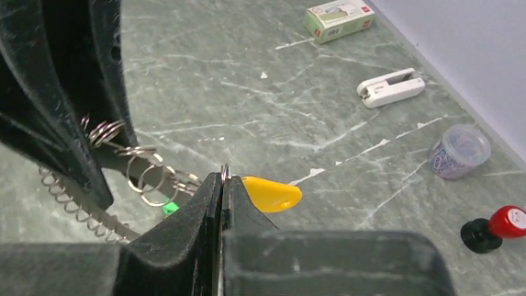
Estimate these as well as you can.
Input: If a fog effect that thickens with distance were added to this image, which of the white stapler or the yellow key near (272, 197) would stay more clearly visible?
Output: the yellow key
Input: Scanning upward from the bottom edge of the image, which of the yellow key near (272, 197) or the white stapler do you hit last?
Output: the white stapler
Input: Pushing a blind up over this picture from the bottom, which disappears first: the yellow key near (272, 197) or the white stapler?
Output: the yellow key
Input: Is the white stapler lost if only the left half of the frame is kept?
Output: yes
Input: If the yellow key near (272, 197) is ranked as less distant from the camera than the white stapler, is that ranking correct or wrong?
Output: correct
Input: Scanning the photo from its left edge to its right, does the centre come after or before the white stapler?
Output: before
